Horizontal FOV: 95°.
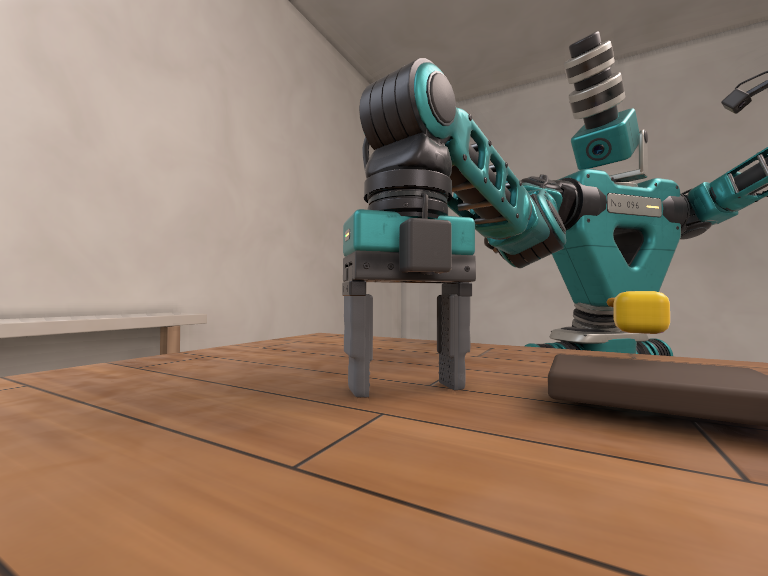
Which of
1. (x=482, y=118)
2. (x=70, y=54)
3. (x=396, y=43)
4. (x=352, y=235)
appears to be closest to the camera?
(x=352, y=235)

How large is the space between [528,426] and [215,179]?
1.83 meters

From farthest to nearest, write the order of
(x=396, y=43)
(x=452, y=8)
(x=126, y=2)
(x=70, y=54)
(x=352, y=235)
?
1. (x=396, y=43)
2. (x=452, y=8)
3. (x=126, y=2)
4. (x=70, y=54)
5. (x=352, y=235)

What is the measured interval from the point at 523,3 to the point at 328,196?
1665 mm

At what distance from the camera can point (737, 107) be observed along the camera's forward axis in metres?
0.55

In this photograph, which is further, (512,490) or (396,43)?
(396,43)

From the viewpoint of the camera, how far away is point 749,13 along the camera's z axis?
2210 millimetres

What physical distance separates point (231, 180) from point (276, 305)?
2.297 ft

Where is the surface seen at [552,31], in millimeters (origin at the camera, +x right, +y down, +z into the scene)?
(1123, -1710, 2366)

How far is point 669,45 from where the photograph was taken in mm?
2494

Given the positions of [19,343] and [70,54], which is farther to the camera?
[70,54]

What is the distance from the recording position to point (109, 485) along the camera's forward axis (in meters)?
0.14

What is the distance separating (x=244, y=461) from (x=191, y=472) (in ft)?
0.07

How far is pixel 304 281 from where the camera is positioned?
2233 millimetres

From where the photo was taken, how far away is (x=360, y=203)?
281.8cm

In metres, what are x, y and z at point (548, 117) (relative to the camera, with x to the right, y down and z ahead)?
(1.326, -1.374, 2.861)

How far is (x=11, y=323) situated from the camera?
0.93 metres

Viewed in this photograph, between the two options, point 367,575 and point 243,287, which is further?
point 243,287

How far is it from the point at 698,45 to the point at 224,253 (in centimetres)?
335.0

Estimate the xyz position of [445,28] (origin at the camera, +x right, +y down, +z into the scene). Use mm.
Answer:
(406, -1713, 2344)

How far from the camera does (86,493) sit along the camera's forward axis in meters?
0.13

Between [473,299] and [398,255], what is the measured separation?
297.1 centimetres

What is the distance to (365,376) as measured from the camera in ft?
0.84
